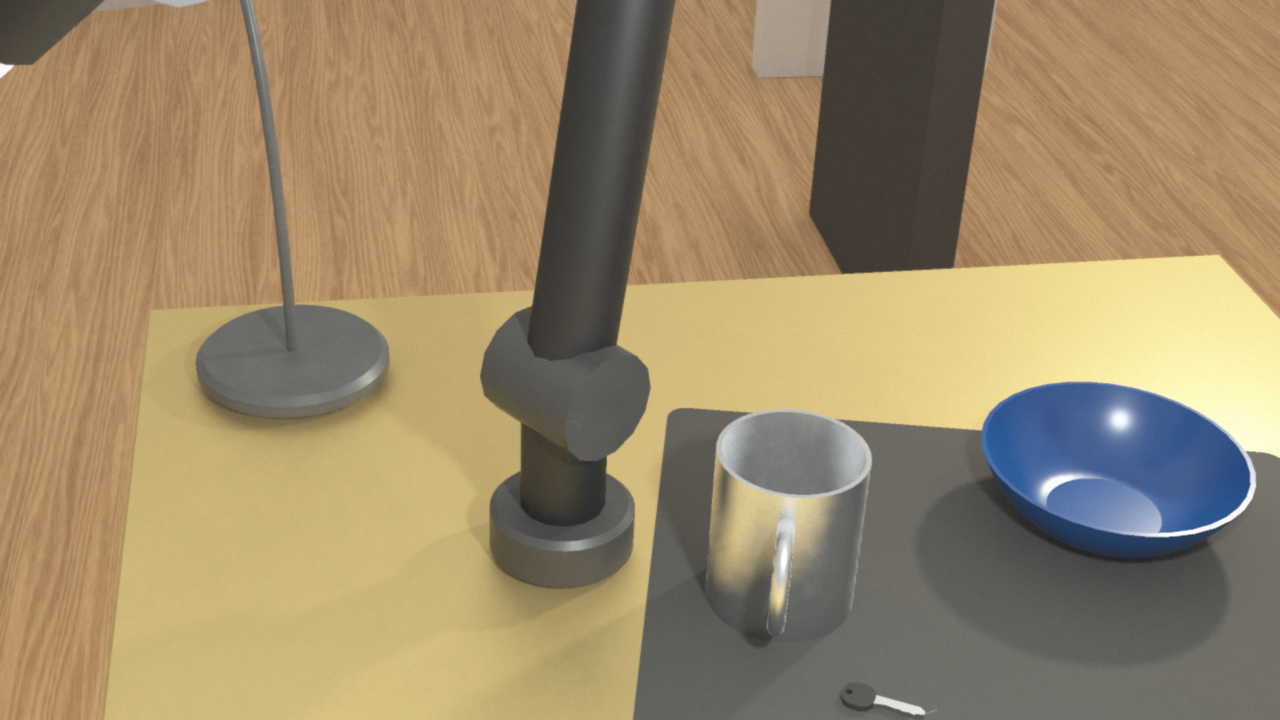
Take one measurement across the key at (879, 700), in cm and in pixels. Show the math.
True size ≈ 4.4 cm
Edges: (842, 693), (922, 709)
Size in pixels = √((922 - 842)² + (709 - 693)²) = 82 px
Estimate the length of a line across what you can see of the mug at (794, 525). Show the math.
True size ≈ 8.5 cm
Edges: (711, 519), (861, 531)
Size in pixels = √((861 - 711)² + (531 - 519)²) = 150 px
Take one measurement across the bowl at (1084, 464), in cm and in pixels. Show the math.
True size ≈ 16.5 cm
Edges: (982, 446), (1252, 495)
Size in pixels = √((1252 - 982)² + (495 - 446)²) = 274 px
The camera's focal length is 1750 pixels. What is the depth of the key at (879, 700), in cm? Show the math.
Depth = focal length × true size / size in pixels = 1750 × 4.4 / 82 = 93.9 cm
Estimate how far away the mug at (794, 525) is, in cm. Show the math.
Depth = focal length × true size / size in pixels = 1750 × 8.5 / 150 = 99.2 cm
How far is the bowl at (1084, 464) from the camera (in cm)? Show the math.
Depth = focal length × true size / size in pixels = 1750 × 16.5 / 274 = 105.4 cm
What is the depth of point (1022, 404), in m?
1.156
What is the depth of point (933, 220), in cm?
249.4
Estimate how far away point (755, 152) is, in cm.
324.5
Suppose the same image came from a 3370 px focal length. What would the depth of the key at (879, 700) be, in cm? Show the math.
Depth = focal length × true size / size in pixels = 3370 × 4.4 / 82 = 180.8 cm
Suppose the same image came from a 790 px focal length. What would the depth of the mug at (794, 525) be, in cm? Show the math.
Depth = focal length × true size / size in pixels = 790 × 8.5 / 150 = 44.8 cm
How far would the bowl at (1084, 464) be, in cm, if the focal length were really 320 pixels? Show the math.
Depth = focal length × true size / size in pixels = 320 × 16.5 / 274 = 19.3 cm
